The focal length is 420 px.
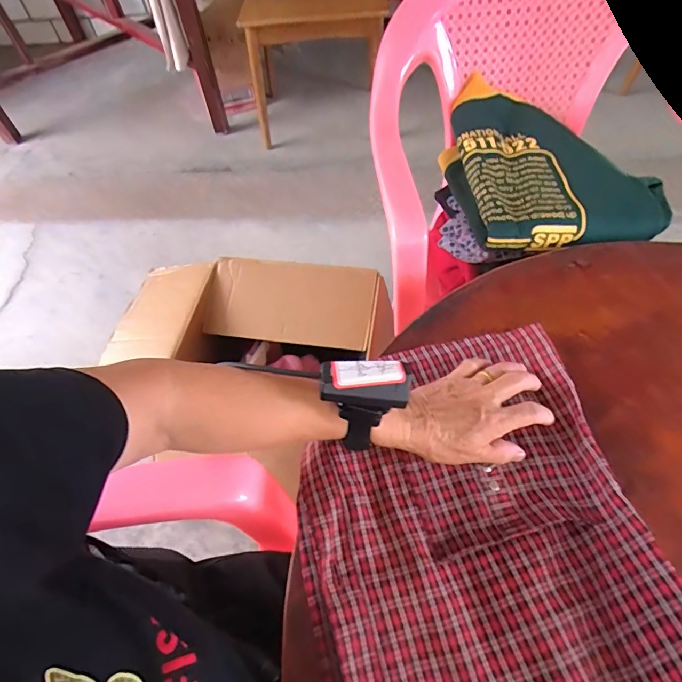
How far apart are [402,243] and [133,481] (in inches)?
15.50

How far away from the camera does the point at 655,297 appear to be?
48.4 centimetres

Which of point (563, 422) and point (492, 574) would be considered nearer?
point (492, 574)

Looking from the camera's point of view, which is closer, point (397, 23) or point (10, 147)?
point (397, 23)

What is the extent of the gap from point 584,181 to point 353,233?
0.869 m

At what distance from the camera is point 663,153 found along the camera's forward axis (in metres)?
1.394

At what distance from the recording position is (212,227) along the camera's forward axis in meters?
1.230

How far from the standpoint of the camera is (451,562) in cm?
33.9

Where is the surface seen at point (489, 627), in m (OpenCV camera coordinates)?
(0.109, 0.212, 0.314)

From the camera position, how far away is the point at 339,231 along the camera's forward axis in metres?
1.384

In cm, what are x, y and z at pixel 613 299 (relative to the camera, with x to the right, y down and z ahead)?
(30.9, -4.7, 48.7)

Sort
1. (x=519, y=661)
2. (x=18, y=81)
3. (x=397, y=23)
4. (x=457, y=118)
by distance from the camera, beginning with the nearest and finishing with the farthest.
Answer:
(x=519, y=661), (x=397, y=23), (x=457, y=118), (x=18, y=81)

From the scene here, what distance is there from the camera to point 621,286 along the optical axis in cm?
49.6

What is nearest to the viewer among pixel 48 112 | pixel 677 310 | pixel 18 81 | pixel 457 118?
pixel 677 310

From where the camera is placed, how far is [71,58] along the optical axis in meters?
1.500

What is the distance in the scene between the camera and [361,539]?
34.9cm

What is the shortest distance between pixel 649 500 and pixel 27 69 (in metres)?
2.019

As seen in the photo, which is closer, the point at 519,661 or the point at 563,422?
the point at 519,661

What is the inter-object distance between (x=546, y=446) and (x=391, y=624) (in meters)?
0.203

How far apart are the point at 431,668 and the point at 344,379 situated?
0.711 ft

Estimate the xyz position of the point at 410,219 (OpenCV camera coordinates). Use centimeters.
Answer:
(9.1, -15.9, 55.8)

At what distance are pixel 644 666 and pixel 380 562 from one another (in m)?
0.183

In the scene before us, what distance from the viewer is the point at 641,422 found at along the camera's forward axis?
403 millimetres
